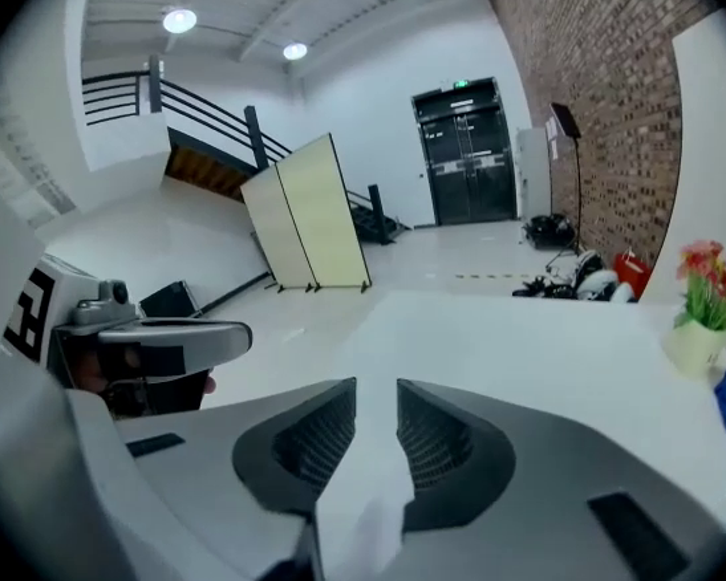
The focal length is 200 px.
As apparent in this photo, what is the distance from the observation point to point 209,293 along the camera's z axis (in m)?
3.383

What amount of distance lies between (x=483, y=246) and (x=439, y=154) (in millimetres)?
2731

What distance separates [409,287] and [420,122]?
4.198m

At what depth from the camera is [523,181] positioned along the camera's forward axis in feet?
8.872

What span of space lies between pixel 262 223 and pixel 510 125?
5.169 meters

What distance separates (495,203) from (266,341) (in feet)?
16.638

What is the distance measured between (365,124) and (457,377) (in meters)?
5.844

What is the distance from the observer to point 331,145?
1777 millimetres

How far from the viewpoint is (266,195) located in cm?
249.5

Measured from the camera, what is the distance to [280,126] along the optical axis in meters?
4.061

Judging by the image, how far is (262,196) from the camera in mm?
2538

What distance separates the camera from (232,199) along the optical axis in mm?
3636

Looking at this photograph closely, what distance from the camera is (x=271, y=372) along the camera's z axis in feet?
4.973

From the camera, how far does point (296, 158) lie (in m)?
2.010

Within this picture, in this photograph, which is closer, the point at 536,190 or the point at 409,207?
the point at 536,190

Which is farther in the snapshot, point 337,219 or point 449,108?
point 449,108

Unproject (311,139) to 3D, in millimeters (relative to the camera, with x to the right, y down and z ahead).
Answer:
(-1545, -4330, 4865)

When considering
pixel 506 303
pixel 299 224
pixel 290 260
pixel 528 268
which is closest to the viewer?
pixel 506 303

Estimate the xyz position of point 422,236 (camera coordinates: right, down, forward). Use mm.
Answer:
(1308, -1184, 4179)

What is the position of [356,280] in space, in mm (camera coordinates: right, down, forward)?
(-85, -126, 2516)

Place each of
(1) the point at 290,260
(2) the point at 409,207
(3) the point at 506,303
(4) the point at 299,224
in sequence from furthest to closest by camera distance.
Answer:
1. (2) the point at 409,207
2. (1) the point at 290,260
3. (4) the point at 299,224
4. (3) the point at 506,303

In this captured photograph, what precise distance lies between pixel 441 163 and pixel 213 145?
16.188 feet
